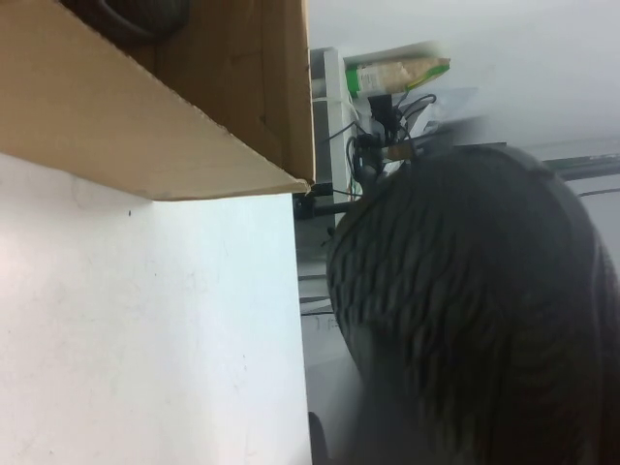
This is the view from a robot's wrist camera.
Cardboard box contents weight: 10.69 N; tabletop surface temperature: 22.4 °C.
**Give me the depth of the point at (29, 108). I need it in cm. Roughly is fine.**
Depth: 23 centimeters.

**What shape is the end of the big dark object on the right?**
Its upper end is rounded.

**Which has the larger depth value, the box wall at (146, 127) or the point at (178, 89)?**
That's the point at (178, 89).

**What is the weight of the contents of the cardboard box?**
The contents of the cardboard box weigh 10.69 N.

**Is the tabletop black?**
No, the tabletop is white.

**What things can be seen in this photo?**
A cardboard box, a white tabletop, a large dark textured object, some cables, and a green and brown package are in view.

**In the actual world, the point at (109, 223) is how far from the point at (110, 105)? I need it in cm. Roughly is fine.**
It comes to 18 centimeters.

